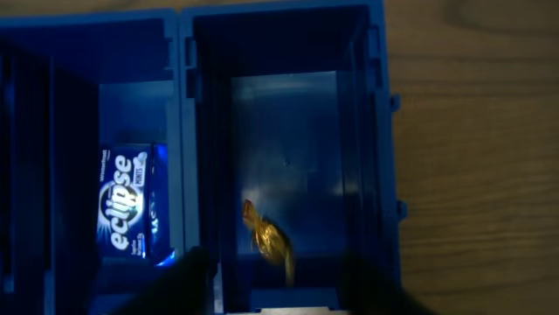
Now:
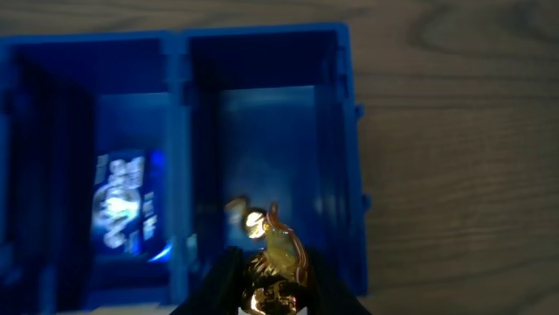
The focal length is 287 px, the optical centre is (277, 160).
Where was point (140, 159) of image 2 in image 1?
[143, 155]
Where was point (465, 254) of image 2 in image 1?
[504, 260]
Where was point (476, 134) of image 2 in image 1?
[522, 125]
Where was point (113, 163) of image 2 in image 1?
[117, 158]
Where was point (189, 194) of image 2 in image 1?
[197, 199]
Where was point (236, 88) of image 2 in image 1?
[249, 75]
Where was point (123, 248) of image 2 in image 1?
[131, 249]
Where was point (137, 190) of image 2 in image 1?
[142, 188]
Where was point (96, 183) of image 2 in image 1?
[101, 179]
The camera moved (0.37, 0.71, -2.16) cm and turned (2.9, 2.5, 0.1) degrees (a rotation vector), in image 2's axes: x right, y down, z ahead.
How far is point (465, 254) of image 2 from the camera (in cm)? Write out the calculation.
In image 1: (504, 260)
Lens distortion: small
Without the rotation = (504, 260) rotated by (-2.9, -2.5, -0.1) degrees = (488, 273)
Parallax in x = 488 - 465 = 23 px
Pixels from centre = 488 - 277 = 211 px
Depth = (focal length · move right - pixels from centre · move ahead) / parallax = (287 · 0.37 - 211 · (-2.16)) / 23 = (106.19 - (-455.76)) / 23 = 561.95 / 23 = 24.4 cm
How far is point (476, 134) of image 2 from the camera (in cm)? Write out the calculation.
In image 1: (522, 125)
Lens distortion: small
Without the rotation = (522, 125) rotated by (-2.9, -2.5, -0.1) degrees = (500, 140)
Parallax in x = 500 - 476 = 24 px
Pixels from centre = 500 - 277 = 223 px
Depth = (focal length · move right - pixels from centre · move ahead) / parallax = (287 · 0.37 - 223 · (-2.16)) / 24 = (106.19 - (-481.68)) / 24 = 587.87 / 24 = 24.5 cm
